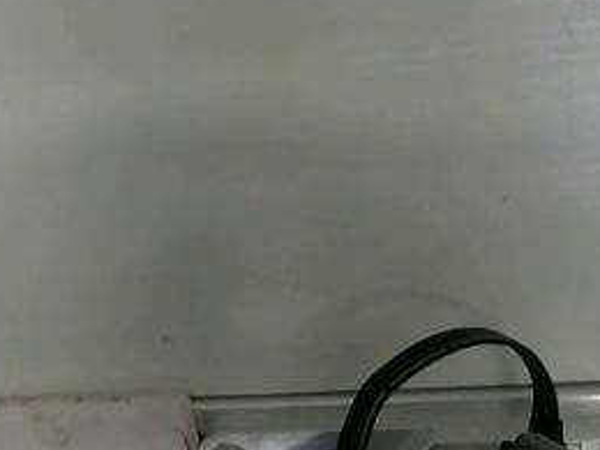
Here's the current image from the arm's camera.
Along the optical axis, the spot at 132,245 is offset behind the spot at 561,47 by 3.5 centimetres.
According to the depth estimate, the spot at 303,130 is 23.3 centimetres from the camera.
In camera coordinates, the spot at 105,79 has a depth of 23.7 centimetres.
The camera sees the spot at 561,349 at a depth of 24.3 centimetres.
